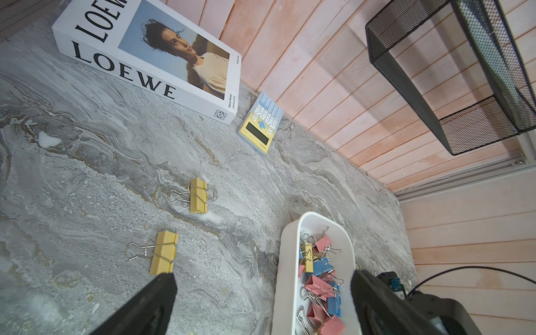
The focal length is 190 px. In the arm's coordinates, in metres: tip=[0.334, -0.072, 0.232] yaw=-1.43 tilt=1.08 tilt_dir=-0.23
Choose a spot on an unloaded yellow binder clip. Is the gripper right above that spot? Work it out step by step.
Unloaded yellow binder clip: at (198, 200)
Where the gripper would land: (173, 279)
Offset right in the picture ≈ 0.010 m
Offset up in the picture ≈ 0.100 m
Picture right, in the arm's axes = (cos(yaw), sin(yaw)) = (cos(-1.43), sin(-1.43)) = (0.140, -0.990)
Picture up, in the arm's axes = (-sin(yaw), cos(yaw)) = (0.990, 0.140)
Move = offset right × picture right + offset up × picture up = 0.010 × (0.140, -0.990) + 0.100 × (0.990, 0.140) = (0.100, 0.004) m
Target = tip + move = (0.334, -0.072) + (0.100, 0.004) = (0.434, -0.068) m
Length of the move = √(0.100² + 0.004²) = 0.100 m
Lined up (within 0.02 m)? 0.100 ≥ 0.02, so no
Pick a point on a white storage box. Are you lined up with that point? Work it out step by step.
White storage box: at (311, 224)
Where the gripper would land: (173, 279)
Offset right in the picture ≈ 0.243 m
Offset up in the picture ≈ 0.094 m
Picture right, in the arm's axes = (cos(yaw), sin(yaw)) = (cos(-1.43), sin(-1.43)) = (0.140, -0.990)
Picture up, in the arm's axes = (-sin(yaw), cos(yaw)) = (0.990, 0.140)
Move = offset right × picture right + offset up × picture up = 0.243 × (0.140, -0.990) + 0.094 × (0.990, 0.140) = (0.127, -0.227) m
Target = tip + move = (0.334, -0.072) + (0.127, -0.227) = (0.461, -0.299) m
Length of the move = √(0.127² + (-0.227)²) = 0.260 m
Lined up (within 0.02 m)? 0.260 ≥ 0.02, so no
